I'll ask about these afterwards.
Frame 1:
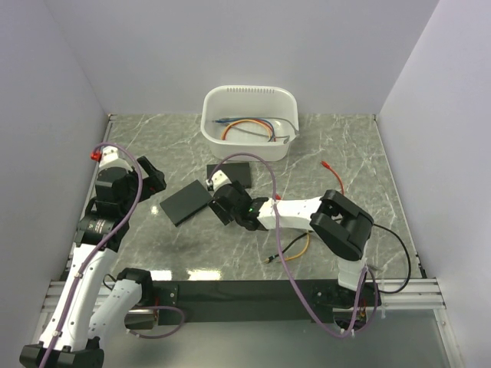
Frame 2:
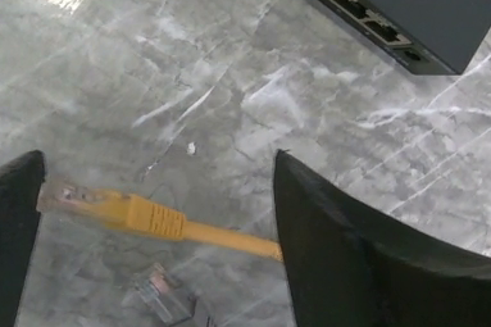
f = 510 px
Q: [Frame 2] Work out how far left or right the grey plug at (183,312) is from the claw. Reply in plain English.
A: The lateral move that lines the hand up with the grey plug at (183,312) is 0.4 inches right.
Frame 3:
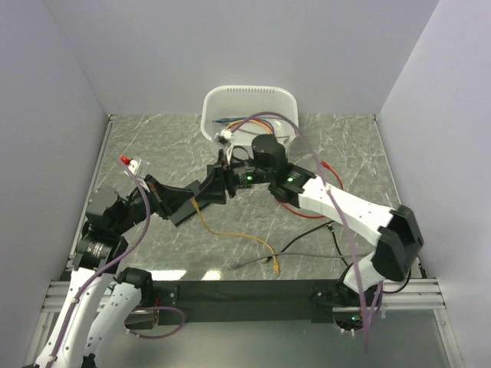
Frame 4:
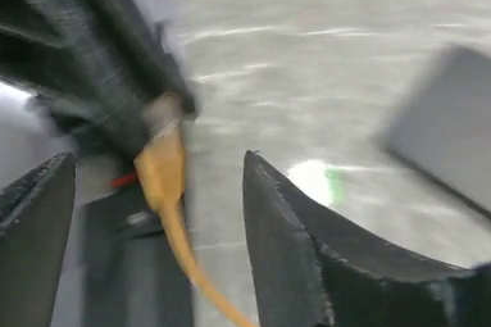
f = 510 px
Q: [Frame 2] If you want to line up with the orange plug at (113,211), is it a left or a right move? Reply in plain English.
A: Compared with the jaws, the orange plug at (113,211) is off to the left.
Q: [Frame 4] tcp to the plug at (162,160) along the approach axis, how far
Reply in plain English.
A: The forward distance from the fingertips along the gripper's axis to the plug at (162,160) is 0.4 inches.
